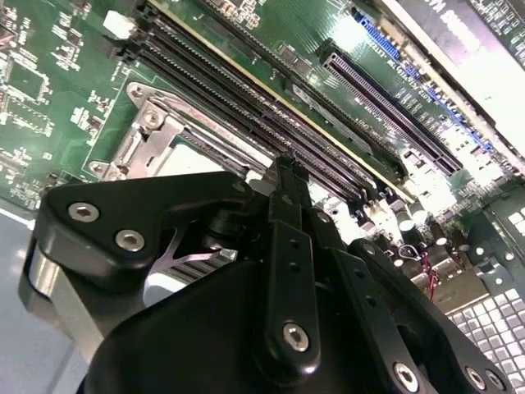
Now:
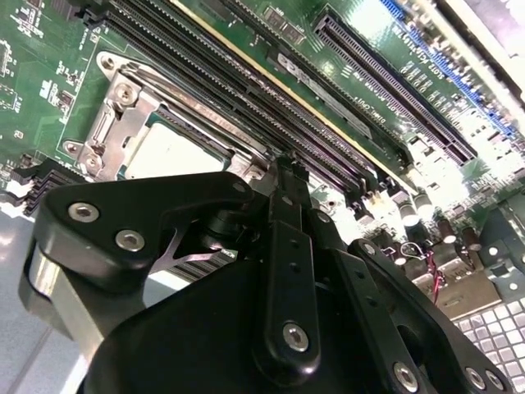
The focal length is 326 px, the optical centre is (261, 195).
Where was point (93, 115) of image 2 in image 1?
[119, 137]
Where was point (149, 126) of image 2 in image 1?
[172, 147]
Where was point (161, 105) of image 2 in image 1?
[184, 128]
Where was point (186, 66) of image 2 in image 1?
[208, 93]
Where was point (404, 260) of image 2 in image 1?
[401, 262]
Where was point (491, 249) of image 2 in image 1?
[478, 249]
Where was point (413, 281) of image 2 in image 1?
[411, 280]
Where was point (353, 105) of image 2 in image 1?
[354, 125]
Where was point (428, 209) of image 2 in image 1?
[422, 215]
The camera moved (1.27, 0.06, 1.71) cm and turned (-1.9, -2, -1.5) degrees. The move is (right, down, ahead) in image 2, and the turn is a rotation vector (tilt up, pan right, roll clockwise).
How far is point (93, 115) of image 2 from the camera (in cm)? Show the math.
Same point in image 1: (119, 137)
Lens distortion: small
With the camera's turn undone = (119, 137) rotated by (1.9, 2, 1.5) degrees = (133, 123)
Shift in x = 133 - 93 = 40 px
Pixels from centre = 133 - 261 = -128 px
Depth = (focal length * move right - pixels from centre * move ahead) / shift = (326 * 1.27 - (-128) * 1.71) / 40 = (414.02 - (-218.88)) / 40 = 632.9 / 40 = 15.8 cm
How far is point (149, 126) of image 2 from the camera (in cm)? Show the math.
Same point in image 1: (172, 147)
Lens distortion: small
With the camera's turn undone = (172, 147) rotated by (1.9, 2, 1.5) degrees = (185, 134)
Shift in x = 185 - 149 = 36 px
Pixels from centre = 185 - 261 = -76 px
Depth = (focal length * move right - pixels from centre * move ahead) / shift = (326 * 1.27 - (-76) * 1.71) / 36 = (414.02 - (-129.96)) / 36 = 543.98 / 36 = 15.1 cm
